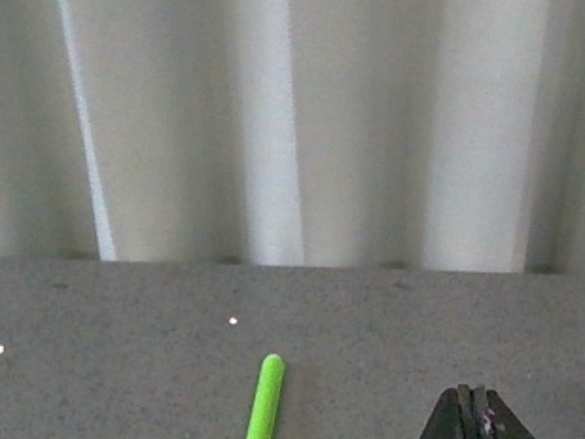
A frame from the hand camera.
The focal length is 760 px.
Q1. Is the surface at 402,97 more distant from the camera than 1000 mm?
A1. no

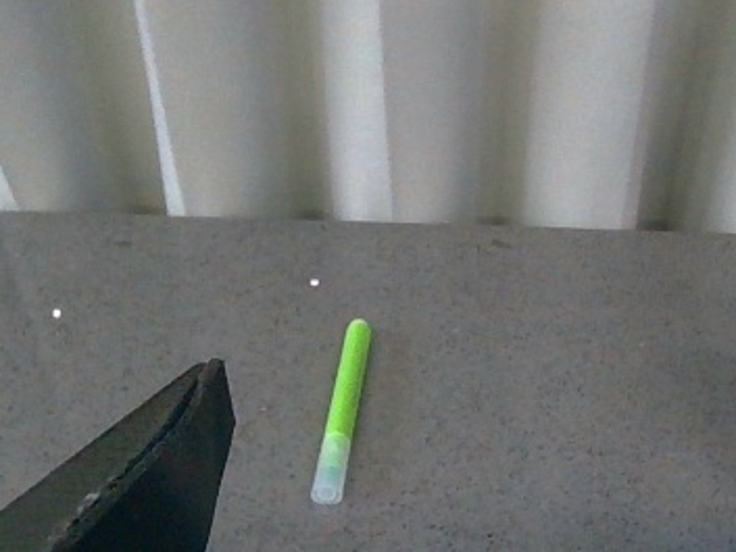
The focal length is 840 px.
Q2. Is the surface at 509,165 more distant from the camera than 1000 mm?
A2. no

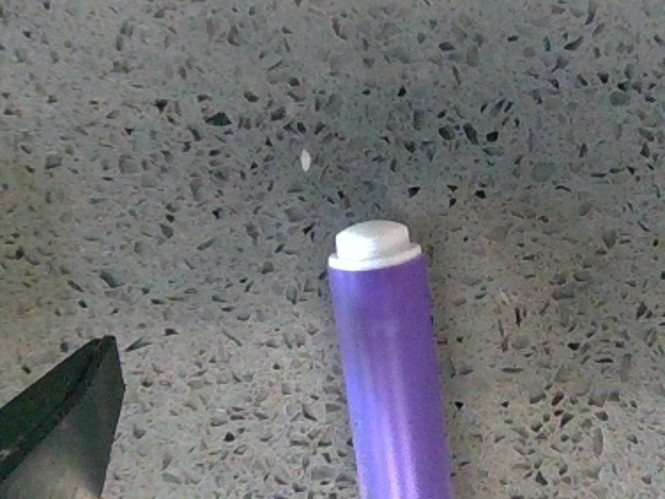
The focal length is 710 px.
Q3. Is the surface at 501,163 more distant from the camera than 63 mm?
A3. yes

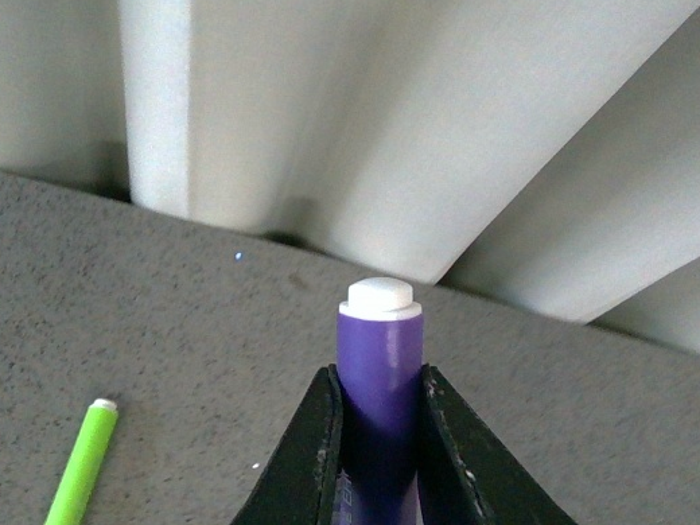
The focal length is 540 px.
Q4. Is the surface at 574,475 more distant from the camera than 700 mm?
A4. no

